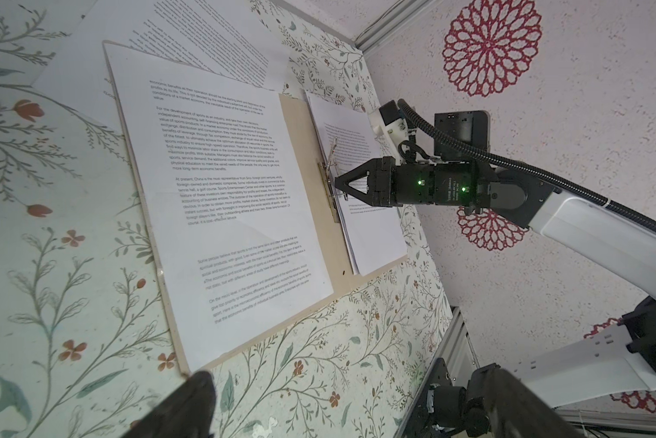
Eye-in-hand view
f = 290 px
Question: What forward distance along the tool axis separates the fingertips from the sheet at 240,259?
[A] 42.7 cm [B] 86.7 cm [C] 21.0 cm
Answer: [C] 21.0 cm

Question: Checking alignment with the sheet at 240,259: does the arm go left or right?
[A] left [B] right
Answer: [A] left

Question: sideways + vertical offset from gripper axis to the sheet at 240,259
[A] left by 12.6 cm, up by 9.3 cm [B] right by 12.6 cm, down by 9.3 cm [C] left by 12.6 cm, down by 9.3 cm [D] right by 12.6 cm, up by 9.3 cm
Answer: [C] left by 12.6 cm, down by 9.3 cm

